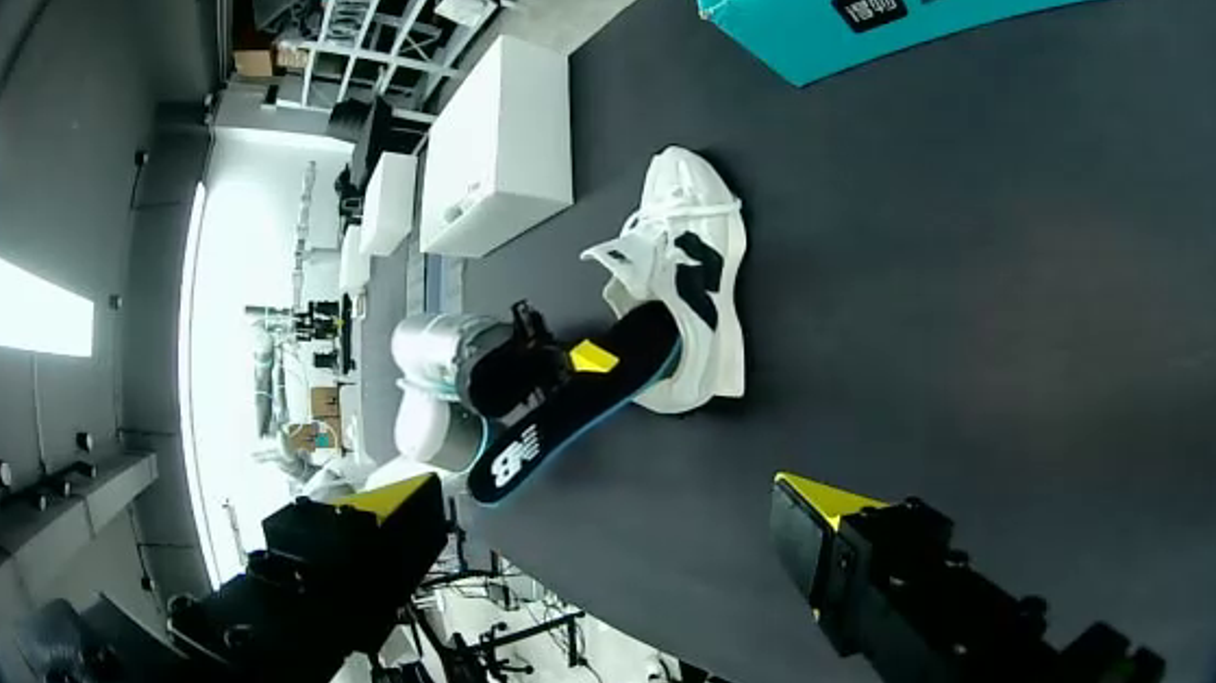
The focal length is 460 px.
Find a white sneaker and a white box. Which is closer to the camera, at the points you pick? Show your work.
White sneaker: pixel (675, 257), depth ≈ 43.1 cm
White box: pixel (497, 177), depth ≈ 62.2 cm
Depths: 43.1 < 62.2
Answer: white sneaker
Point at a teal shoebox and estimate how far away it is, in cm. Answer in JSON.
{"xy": [834, 29], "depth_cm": 30.3}
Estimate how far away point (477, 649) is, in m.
1.55
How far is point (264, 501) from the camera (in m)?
3.36
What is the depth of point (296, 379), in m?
3.67
